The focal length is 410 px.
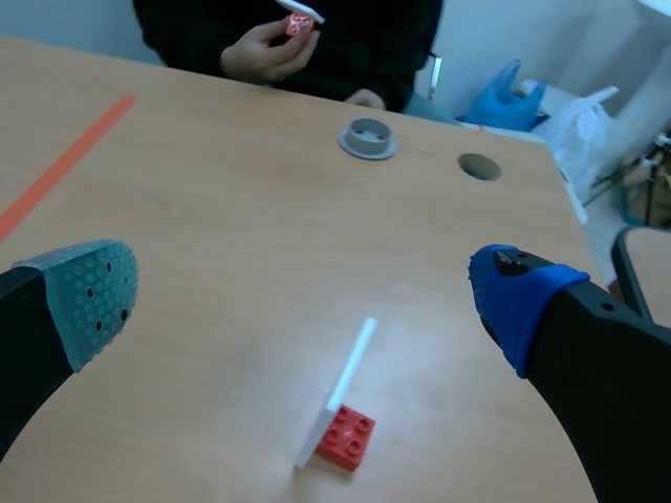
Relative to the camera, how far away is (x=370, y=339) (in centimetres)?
35.6

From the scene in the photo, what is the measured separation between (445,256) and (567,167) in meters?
1.614

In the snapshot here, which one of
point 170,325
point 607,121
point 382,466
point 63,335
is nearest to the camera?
point 63,335

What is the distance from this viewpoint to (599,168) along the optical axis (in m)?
1.817

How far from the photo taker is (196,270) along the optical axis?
373mm

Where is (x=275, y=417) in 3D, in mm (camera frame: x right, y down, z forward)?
(-49, 123, 299)

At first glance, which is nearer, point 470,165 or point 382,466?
point 382,466

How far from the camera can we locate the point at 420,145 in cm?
57.6

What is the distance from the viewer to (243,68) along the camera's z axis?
23.84 inches

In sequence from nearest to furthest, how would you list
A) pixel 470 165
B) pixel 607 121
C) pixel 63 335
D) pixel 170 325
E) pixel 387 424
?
pixel 63 335
pixel 387 424
pixel 170 325
pixel 470 165
pixel 607 121

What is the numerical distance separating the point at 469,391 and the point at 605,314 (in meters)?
0.293

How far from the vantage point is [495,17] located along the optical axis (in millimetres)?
1547

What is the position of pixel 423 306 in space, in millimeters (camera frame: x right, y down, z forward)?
(77, 54, 388)

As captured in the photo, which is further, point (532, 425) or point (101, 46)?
point (101, 46)

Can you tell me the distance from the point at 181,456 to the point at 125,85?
1.631ft

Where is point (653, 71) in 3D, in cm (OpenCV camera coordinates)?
(122.1, -69.6, 158.4)

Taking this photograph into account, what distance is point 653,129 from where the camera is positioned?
1624 millimetres

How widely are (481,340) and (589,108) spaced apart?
1.749m

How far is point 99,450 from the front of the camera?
266 mm

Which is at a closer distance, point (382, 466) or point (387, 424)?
point (382, 466)

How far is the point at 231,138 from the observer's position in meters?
0.513

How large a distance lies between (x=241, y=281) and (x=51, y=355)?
0.953ft

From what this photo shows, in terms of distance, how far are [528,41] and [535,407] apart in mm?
1728
